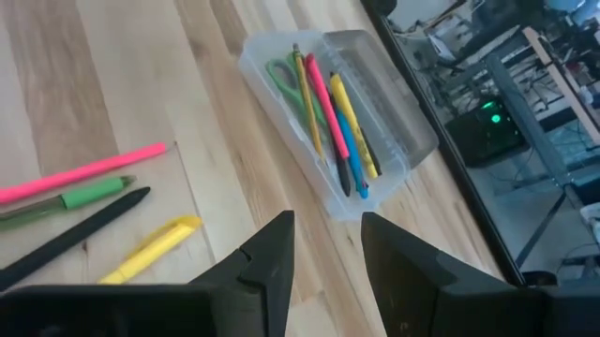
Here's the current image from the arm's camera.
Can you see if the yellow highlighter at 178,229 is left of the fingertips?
yes
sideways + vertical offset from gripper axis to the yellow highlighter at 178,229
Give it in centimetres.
9.8 centimetres left, 5.9 centimetres down
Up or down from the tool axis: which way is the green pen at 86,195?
down
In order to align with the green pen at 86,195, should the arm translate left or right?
left
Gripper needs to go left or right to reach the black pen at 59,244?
left
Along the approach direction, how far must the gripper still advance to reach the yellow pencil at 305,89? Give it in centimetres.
around 26.3 centimetres
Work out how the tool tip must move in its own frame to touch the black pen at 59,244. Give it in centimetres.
15.1 centimetres left, 4.6 centimetres down, 5.3 centimetres forward
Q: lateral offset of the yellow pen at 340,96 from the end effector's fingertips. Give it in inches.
1.5 inches right
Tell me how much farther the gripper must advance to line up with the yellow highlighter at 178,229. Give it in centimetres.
around 9.2 centimetres
